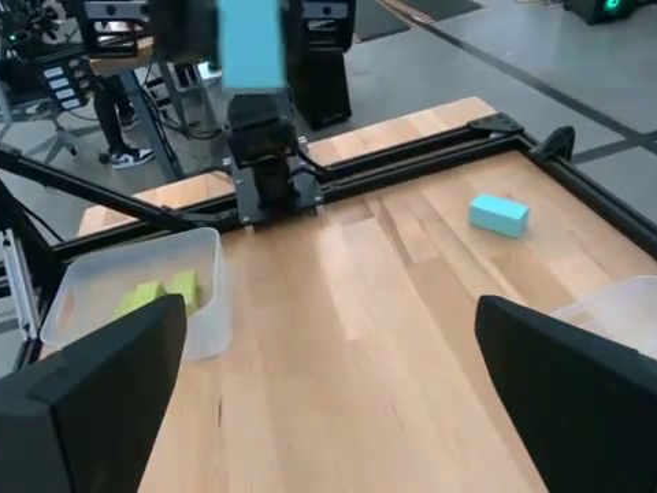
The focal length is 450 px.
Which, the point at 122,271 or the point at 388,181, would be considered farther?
the point at 388,181

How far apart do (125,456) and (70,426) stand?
23mm

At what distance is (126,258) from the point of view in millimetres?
538

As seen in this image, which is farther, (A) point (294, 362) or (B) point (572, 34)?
(B) point (572, 34)

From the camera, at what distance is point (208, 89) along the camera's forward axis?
2845mm

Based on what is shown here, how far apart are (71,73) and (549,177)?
1.739m

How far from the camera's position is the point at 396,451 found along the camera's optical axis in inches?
15.09

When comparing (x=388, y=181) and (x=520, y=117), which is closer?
(x=388, y=181)

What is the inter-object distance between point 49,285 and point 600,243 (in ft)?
2.348

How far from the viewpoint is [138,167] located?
236.6cm

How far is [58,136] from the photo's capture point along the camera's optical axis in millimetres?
2710

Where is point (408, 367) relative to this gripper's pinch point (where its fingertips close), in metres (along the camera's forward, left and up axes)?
(0.331, -0.077, -0.101)

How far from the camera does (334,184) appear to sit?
0.664 m

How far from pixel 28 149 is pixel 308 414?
311.6 cm

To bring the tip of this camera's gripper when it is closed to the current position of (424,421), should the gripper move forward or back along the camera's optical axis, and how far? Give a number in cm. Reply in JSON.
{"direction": "forward", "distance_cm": 29.0}

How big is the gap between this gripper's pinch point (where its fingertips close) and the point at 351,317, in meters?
0.392

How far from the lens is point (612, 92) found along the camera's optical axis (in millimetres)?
2411

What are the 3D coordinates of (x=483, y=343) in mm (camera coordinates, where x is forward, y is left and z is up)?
(107, -36, -23)

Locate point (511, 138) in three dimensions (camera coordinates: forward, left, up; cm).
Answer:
(67.2, -26.7, 15.9)

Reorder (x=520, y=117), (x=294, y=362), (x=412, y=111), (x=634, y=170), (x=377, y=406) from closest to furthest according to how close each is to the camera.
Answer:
(x=377, y=406) < (x=294, y=362) < (x=634, y=170) < (x=520, y=117) < (x=412, y=111)

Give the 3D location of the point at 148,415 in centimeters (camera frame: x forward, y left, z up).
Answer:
(9.0, 3.8, -3.6)

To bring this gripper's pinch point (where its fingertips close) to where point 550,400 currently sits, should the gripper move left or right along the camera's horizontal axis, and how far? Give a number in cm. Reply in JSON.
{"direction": "right", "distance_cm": 4.1}

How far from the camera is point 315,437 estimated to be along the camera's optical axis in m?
0.401

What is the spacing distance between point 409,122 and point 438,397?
0.513 meters

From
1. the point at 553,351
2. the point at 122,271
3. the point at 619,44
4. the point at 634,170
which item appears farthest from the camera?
the point at 619,44

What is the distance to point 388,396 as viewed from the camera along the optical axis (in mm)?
421
